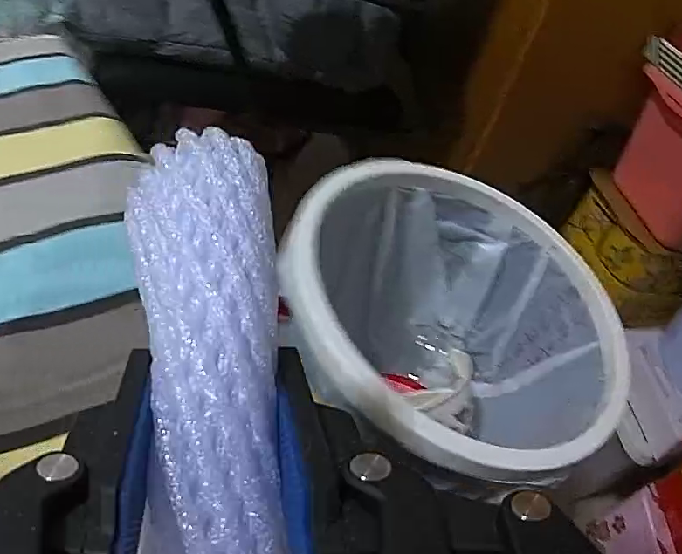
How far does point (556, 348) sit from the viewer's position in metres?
0.385

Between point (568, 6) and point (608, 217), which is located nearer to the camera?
point (568, 6)

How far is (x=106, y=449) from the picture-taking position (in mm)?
79

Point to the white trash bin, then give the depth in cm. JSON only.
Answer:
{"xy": [459, 324], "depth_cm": 46.0}

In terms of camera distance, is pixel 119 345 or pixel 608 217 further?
pixel 608 217

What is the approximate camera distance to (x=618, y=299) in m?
0.773

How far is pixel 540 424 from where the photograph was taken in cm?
36.1

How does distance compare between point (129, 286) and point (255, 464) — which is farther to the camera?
point (129, 286)

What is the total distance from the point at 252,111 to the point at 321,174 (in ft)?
1.961

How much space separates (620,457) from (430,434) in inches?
25.83

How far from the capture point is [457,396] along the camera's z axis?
1.157 feet

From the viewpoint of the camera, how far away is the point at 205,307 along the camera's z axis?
0.360 feet

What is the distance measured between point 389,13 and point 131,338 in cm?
55.3

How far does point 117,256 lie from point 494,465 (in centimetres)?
20.7

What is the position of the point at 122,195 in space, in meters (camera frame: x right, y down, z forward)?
(-0.119, -0.044, 0.275)

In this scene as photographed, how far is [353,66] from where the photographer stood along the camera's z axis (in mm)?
664

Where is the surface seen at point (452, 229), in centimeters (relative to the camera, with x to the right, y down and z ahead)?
(9.0, -3.6, 42.4)

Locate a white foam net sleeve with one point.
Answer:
(210, 376)

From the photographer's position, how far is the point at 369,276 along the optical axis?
0.410 m
